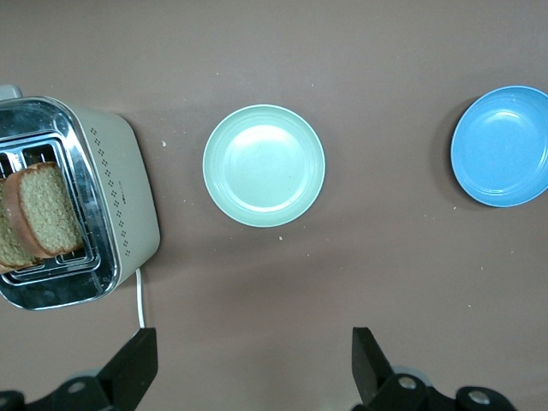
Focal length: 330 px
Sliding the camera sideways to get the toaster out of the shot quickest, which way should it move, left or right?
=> right
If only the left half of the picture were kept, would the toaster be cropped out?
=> no
